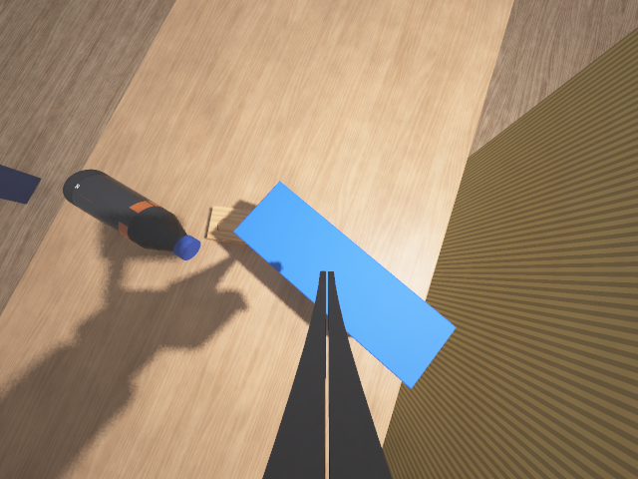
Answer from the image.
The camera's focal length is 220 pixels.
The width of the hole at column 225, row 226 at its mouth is 2 cm.
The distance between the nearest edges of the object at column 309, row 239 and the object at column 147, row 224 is 8 cm.
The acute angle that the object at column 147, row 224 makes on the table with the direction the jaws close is 30°.
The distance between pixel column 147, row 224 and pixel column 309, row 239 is 21 cm.
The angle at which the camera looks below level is 82°.
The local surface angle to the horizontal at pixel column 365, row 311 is 0°.
